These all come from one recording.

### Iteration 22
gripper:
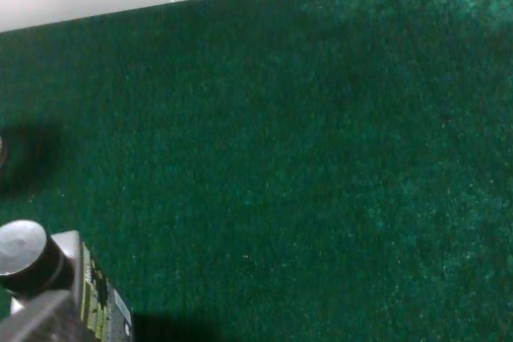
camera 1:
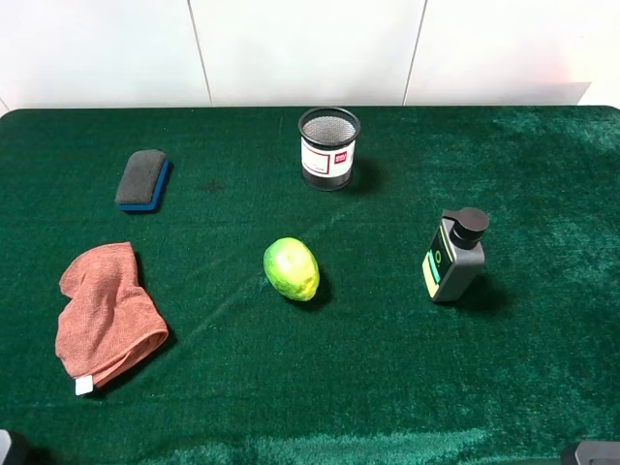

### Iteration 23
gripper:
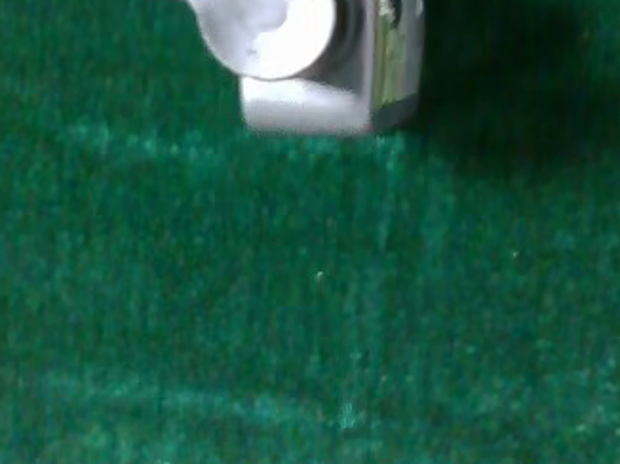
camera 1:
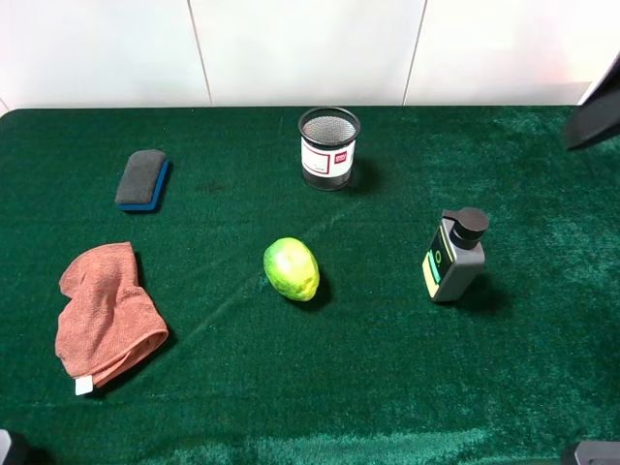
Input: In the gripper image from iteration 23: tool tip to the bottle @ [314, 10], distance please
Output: The straight-line distance between the gripper tips and the bottle @ [314, 10] is 14.1 cm.
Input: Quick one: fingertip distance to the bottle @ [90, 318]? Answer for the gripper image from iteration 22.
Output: Measured at the fingertips, my distance to the bottle @ [90, 318] is 24.1 cm.
